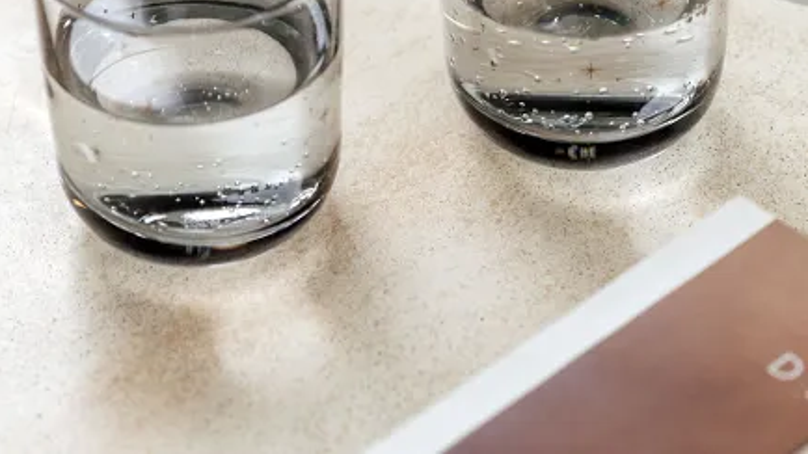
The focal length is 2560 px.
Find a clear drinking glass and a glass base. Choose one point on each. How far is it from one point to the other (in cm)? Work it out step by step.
Clear drinking glass: pixel (190, 45), depth ≈ 64.7 cm
Glass base: pixel (205, 242), depth ≈ 66.8 cm
Gap across the image ≈ 5.2 cm
Depth gap = 66.8 - 64.7 = 2.1 cm
Total distance = sqrt(gap across the image^2 + depth gap^2) = sqrt(5.2^2 + 2.1^2) = 5.6 cm
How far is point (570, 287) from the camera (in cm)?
67.3
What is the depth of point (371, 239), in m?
0.692
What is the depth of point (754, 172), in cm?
70.1
